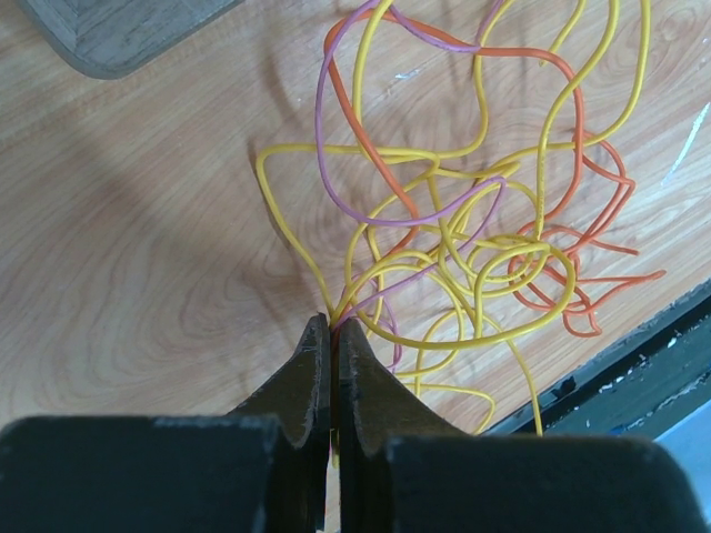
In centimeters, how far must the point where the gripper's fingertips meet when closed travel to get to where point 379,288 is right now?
2.4

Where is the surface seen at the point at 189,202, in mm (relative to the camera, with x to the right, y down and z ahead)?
(-43, -16, 123)

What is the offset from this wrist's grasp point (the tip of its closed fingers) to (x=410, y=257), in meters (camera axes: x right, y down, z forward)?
(0.025, -0.022, 0.013)

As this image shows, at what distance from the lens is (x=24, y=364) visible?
12.5 cm

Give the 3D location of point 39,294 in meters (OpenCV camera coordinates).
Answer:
(-0.080, 0.007, 0.118)

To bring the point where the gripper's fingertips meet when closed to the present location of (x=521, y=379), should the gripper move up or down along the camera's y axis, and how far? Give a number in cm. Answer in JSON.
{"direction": "down", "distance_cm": 3.9}

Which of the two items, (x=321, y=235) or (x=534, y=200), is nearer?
(x=321, y=235)

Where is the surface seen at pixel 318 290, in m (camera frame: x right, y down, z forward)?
(-0.012, 0.008, 0.157)

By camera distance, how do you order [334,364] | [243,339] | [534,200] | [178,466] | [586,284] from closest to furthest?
[178,466], [334,364], [243,339], [534,200], [586,284]

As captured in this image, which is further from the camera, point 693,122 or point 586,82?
point 693,122

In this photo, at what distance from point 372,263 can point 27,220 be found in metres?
0.097

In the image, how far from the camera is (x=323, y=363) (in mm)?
103

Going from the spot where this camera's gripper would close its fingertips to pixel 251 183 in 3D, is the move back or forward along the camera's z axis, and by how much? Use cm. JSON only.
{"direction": "back", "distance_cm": 2.1}

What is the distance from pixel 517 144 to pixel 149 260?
0.397ft

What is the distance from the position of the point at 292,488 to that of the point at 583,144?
0.553ft

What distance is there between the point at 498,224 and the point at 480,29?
6.9 cm

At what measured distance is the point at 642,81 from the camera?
16.8cm

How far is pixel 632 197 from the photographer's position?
20.6 centimetres

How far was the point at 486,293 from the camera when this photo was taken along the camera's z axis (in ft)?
0.613

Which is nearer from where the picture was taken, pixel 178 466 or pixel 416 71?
pixel 178 466

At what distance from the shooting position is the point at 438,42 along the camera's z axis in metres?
0.129

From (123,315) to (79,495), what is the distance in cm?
11.1

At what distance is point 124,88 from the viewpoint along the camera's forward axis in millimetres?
103

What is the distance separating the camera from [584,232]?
20.4 centimetres

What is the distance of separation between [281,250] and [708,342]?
12.61 inches

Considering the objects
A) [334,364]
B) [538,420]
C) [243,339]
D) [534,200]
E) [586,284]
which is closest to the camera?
[334,364]

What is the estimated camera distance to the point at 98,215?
0.114 m
